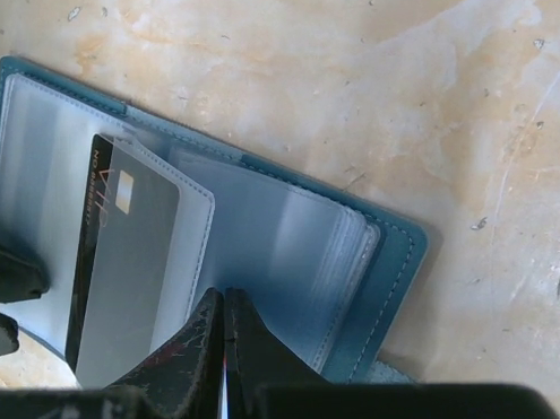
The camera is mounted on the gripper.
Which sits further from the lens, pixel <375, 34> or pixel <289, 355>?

pixel <375, 34>

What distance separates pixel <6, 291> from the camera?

16.8 cm

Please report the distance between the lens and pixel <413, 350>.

13.9 cm

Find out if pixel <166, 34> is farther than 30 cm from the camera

no

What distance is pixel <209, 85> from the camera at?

14.9 cm

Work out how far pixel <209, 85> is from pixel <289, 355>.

9.0 cm

